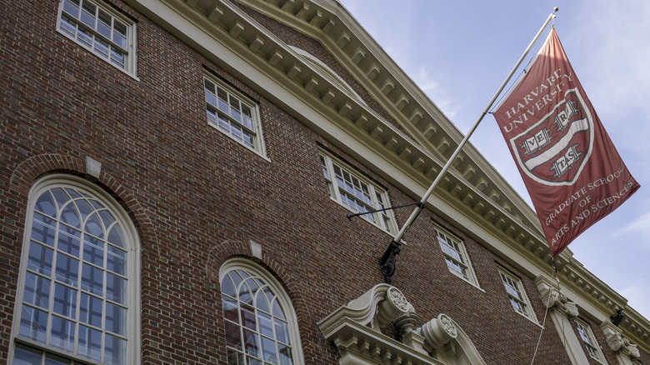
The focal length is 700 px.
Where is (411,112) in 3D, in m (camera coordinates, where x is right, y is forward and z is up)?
(2.68, 21.67, 2.16)

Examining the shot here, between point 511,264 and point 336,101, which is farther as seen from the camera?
point 511,264

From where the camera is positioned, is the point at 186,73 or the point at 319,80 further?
the point at 319,80

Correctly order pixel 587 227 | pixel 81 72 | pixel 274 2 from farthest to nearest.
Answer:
pixel 274 2 > pixel 587 227 > pixel 81 72

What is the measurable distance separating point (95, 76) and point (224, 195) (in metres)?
2.91

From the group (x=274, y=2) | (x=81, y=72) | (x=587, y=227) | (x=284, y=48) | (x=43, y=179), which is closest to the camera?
(x=43, y=179)

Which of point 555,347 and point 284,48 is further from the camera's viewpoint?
point 555,347

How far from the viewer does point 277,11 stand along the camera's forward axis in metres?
19.2

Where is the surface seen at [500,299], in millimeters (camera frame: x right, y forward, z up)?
(4820, 19141, -3217)

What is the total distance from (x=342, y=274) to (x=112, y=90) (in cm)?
549

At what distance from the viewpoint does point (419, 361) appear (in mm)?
13172

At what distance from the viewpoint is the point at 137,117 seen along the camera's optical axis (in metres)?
11.6

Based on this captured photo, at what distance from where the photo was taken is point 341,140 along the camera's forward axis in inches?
672

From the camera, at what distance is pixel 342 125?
57.7 feet

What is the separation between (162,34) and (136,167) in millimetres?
4134

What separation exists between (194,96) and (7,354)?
22.8 ft

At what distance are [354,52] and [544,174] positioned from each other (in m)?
8.78

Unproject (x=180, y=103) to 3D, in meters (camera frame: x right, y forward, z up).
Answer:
(-2.66, 12.84, 1.45)

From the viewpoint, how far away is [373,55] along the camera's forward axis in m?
21.1

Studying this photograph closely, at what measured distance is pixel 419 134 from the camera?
21922mm

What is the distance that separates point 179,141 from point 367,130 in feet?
23.4

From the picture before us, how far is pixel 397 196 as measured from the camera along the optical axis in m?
18.3

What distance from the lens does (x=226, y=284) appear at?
433 inches
